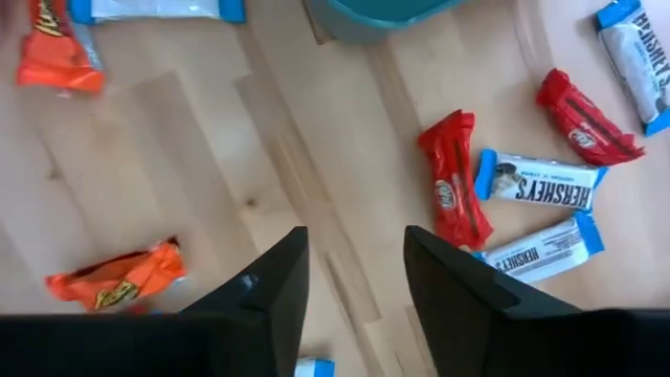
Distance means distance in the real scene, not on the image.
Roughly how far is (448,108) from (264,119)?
0.119m

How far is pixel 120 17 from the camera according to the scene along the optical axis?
188 millimetres

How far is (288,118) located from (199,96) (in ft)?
0.181

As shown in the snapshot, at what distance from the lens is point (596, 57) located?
226 mm

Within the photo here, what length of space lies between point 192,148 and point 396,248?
14.7 cm

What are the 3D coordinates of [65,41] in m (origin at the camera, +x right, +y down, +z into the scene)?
(-0.143, -0.077, 0.179)

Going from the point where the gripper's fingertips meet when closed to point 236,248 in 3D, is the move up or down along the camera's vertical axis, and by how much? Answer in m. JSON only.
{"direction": "down", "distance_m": 0.022}

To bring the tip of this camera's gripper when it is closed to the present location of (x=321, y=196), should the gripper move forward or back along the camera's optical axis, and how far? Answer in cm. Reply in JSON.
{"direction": "forward", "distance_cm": 11.2}

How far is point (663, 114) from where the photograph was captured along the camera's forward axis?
9.00 inches

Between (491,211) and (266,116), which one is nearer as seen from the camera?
(266,116)

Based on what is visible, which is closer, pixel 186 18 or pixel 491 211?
pixel 186 18

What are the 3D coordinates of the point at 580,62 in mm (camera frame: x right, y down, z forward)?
(165, -83, 225)

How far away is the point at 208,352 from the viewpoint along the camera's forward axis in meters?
0.034

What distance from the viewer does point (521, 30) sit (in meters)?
0.219

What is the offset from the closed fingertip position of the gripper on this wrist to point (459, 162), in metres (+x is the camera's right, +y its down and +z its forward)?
(0.064, -0.032, 0.093)

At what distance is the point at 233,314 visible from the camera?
0.056 m

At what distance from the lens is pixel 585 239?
0.232 m

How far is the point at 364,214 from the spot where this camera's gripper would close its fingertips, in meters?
0.116

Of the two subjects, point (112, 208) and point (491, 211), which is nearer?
point (112, 208)

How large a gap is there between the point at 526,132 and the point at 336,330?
186 mm

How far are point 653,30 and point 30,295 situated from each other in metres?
0.431

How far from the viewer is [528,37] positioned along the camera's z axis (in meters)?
0.220

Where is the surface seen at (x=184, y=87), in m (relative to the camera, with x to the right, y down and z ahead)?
(-0.090, -0.060, 0.205)

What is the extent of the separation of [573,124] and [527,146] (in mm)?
29

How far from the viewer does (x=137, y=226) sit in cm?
21.2
